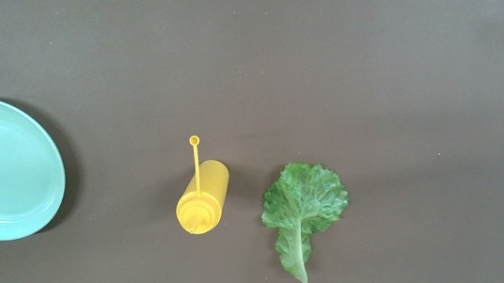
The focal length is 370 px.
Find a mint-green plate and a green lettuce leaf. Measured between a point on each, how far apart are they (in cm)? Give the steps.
Mint-green plate: pixel (11, 164), depth ≈ 49.8 cm
Green lettuce leaf: pixel (306, 199), depth ≈ 51.2 cm
Offset in the image plane ≈ 41.1 cm
Depth offset = 51.2 − 49.8 = 1.4 cm
Total distance = √(offset in the image plane² + depth offset²) = √(41.1² + 1.4²) = 41.1 cm
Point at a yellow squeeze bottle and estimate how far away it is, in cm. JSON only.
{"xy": [199, 206], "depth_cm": 36.9}
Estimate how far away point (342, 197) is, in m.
0.524
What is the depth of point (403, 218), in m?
0.542
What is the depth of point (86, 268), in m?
0.552
